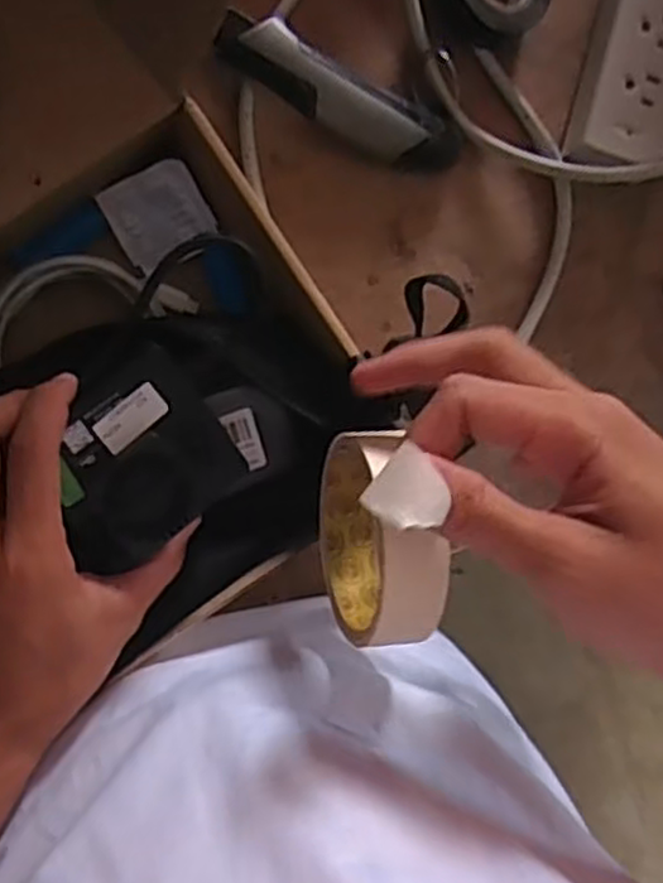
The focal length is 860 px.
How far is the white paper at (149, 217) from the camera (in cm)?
43.4
